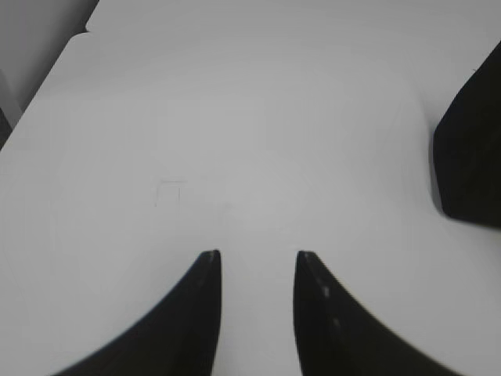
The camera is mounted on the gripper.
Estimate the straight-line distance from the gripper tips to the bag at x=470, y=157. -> approximately 32.6 cm
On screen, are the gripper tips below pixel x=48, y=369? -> no
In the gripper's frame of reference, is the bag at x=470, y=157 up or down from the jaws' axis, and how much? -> down: 3.9 cm
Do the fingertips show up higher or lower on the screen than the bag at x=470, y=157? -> lower
